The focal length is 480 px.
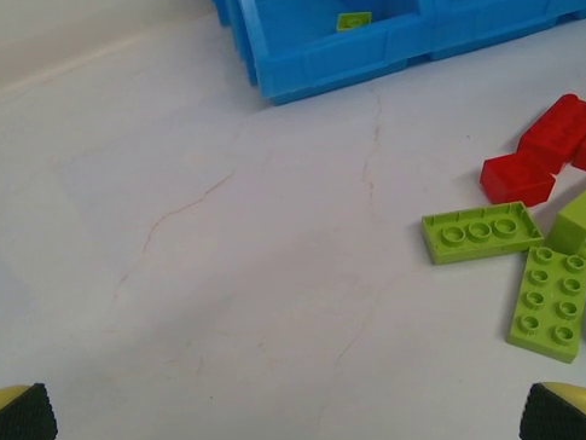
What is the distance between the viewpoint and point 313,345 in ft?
0.866

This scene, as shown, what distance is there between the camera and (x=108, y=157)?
400mm

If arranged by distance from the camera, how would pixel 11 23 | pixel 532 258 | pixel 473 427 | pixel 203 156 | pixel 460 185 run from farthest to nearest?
pixel 11 23, pixel 203 156, pixel 460 185, pixel 532 258, pixel 473 427

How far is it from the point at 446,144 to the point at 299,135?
115 millimetres

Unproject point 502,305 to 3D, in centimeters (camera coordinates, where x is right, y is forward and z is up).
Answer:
(11.7, 26.8, -4.8)

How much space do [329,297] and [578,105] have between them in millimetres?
233

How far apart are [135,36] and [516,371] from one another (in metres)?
0.516

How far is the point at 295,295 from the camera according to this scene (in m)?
0.288

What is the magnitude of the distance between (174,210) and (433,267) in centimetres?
18.5

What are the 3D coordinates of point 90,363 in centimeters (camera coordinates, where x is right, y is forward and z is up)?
(-11.9, 27.1, -8.4)

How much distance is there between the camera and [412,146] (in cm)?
36.6

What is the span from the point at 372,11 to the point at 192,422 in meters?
0.403

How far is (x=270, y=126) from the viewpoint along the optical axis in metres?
0.404

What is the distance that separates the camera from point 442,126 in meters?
0.379

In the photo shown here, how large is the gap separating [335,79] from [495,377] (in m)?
0.262

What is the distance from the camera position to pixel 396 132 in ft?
1.245

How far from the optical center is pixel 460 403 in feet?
0.770

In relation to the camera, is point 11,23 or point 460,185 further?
point 11,23

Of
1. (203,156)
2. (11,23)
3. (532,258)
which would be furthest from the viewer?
(11,23)

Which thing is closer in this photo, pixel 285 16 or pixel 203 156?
pixel 203 156

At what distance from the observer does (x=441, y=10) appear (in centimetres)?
38.7

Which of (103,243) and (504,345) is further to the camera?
(103,243)

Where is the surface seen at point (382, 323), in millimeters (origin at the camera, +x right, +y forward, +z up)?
(50, 269, -58)
